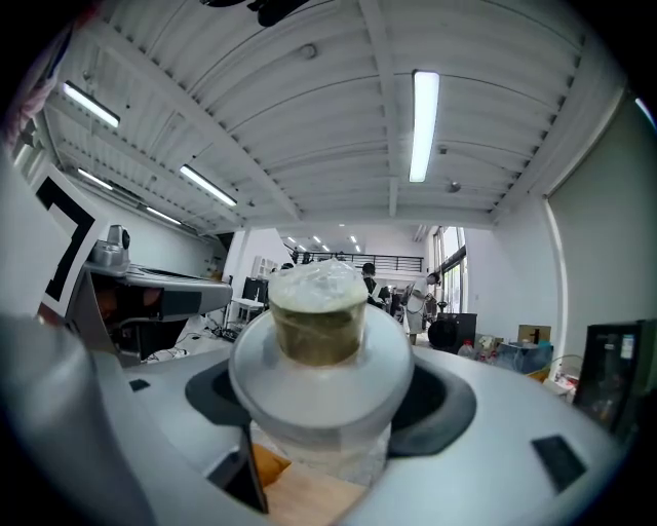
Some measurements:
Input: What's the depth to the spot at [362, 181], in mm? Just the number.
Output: 2058
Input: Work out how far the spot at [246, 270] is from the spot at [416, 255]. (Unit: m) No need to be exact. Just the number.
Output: 5.86
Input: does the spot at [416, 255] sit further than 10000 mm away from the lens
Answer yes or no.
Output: No
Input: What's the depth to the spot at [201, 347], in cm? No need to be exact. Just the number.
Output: 174
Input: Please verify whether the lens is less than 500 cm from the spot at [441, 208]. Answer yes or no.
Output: Yes
